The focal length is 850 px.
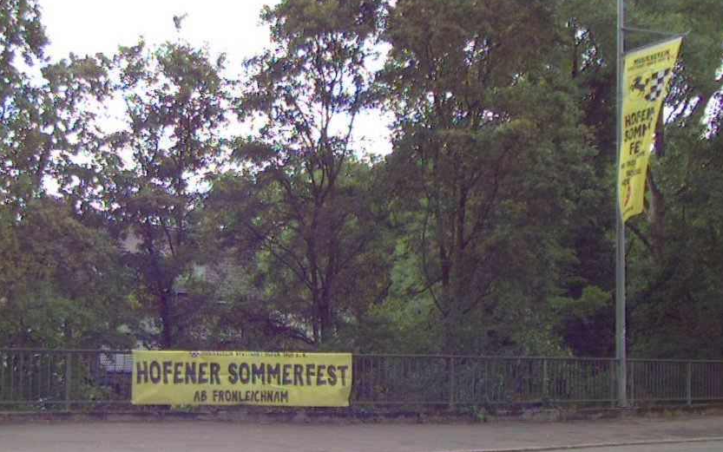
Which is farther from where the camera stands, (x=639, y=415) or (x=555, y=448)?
(x=639, y=415)

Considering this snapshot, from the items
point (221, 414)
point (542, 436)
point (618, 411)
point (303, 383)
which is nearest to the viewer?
point (542, 436)

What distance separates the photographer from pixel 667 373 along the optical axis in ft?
68.3

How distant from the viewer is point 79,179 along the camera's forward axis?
20.6 meters

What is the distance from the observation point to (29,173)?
1714 cm

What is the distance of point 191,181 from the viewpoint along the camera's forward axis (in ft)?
64.2

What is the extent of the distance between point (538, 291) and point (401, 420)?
411 inches

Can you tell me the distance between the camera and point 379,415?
15415mm

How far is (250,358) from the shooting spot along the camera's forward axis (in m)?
15.0

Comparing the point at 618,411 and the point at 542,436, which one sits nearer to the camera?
the point at 542,436

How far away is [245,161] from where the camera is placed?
65.1 feet

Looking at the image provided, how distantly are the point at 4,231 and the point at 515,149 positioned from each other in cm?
918

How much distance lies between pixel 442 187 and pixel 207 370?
7.70m

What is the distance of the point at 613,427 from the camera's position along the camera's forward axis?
15021 millimetres

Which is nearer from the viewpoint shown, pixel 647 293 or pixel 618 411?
pixel 618 411

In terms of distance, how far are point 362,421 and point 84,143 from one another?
379 inches

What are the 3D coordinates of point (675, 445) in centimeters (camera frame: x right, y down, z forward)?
(441, 304, 1297)

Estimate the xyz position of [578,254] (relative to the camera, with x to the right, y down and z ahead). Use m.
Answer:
(6.10, 0.88, 26.38)

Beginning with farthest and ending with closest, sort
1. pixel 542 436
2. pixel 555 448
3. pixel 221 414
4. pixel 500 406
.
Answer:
pixel 500 406 > pixel 221 414 > pixel 542 436 > pixel 555 448

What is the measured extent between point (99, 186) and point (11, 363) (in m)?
4.37

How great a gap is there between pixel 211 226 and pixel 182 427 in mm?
8471

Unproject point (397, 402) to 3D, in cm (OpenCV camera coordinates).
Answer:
(64, 310, 1582)

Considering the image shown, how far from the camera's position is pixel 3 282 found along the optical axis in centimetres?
1662
